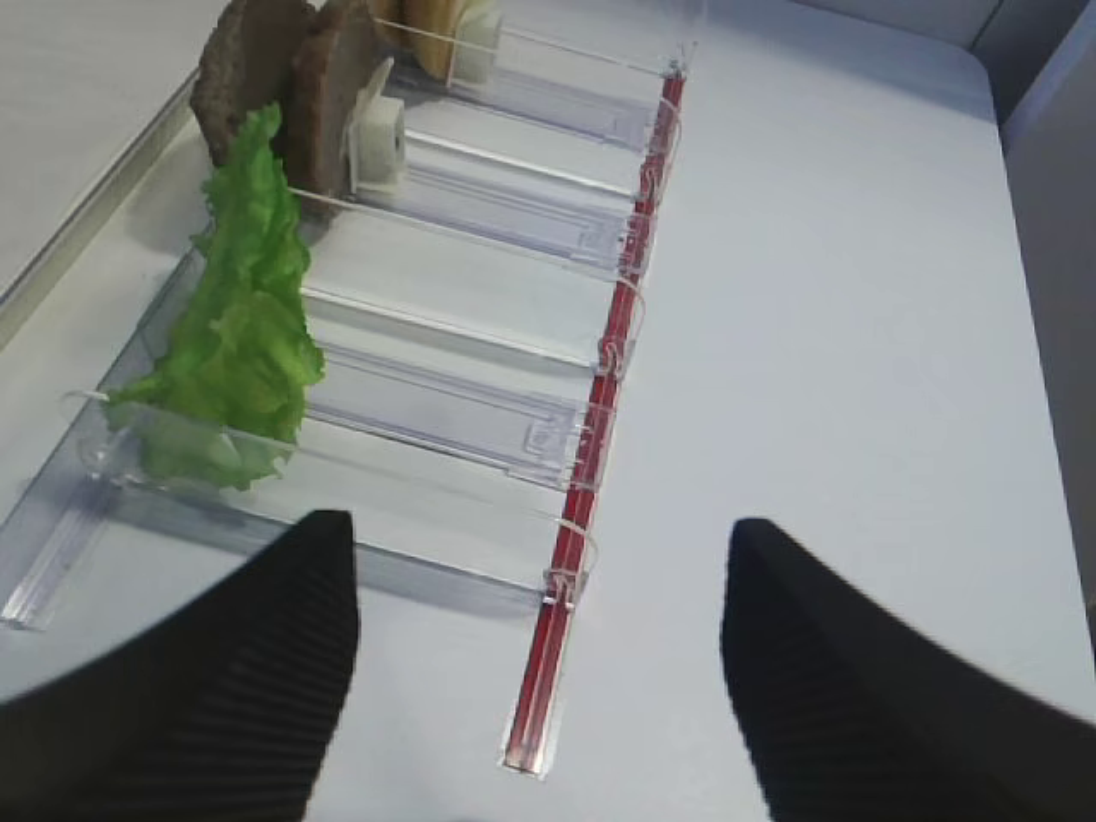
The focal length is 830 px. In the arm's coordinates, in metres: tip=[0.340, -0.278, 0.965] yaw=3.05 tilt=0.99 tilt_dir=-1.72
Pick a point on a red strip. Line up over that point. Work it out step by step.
Red strip: pixel (589, 461)
Going straight down, the gripper lands at: (500, 779)
Gap right in the image ~ 0.032 m
Gap up in the image ~ 0.115 m
Image right, in the arm's axes = (cos(yaw), sin(yaw)) = (cos(3.05), sin(3.05)) = (-0.996, 0.091)
Image up, in the arm's axes = (-sin(yaw), cos(yaw)) = (-0.091, -0.996)
Move = gap right * image right + gap up * image up = 0.032 * (-0.996, 0.091) + 0.115 * (-0.091, -0.996) = (-0.042, -0.112) m
Target = tip + move = (0.340, -0.278) + (-0.042, -0.112) = (0.298, -0.390) m
Distance to move = sqrt((-0.042)**2 + (-0.112)**2) = 0.120 m
Lined up before the move (within 0.02 m)? 0.120 >= 0.02, so no
